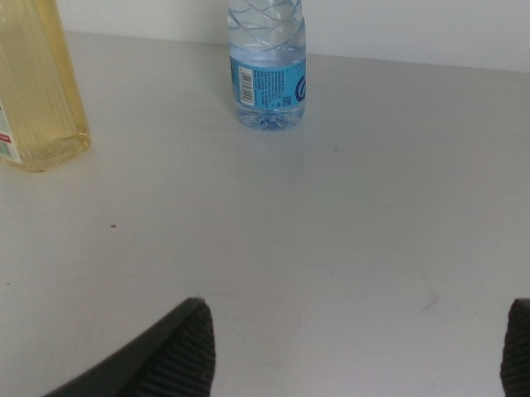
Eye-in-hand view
The left/right displacement of the juice bottle located at (28, 99) relative to the tool tip is 22.8 cm to the left.
The juice bottle located at (28, 99) lies ahead of the gripper tips, along the gripper axis, by 25.9 cm.
To line up on the juice bottle located at (28, 99), the camera view shows the gripper should go up.
